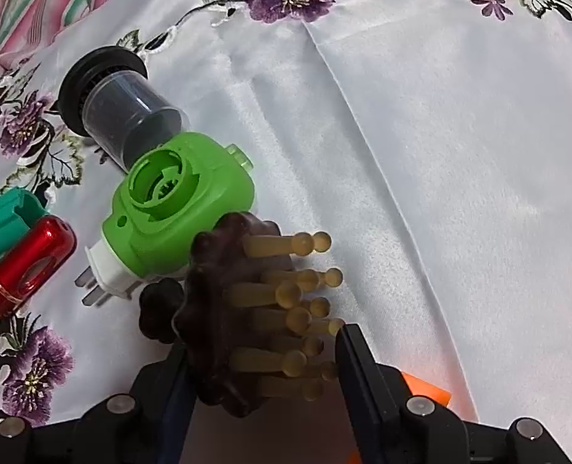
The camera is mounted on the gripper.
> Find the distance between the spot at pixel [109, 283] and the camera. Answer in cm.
14.6cm
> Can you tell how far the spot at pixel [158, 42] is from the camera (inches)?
9.2in
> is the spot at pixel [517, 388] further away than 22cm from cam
No
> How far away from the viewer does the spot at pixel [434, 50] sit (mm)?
186mm
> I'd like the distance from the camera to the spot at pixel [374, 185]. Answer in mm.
161mm
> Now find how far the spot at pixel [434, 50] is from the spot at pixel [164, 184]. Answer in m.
0.164m
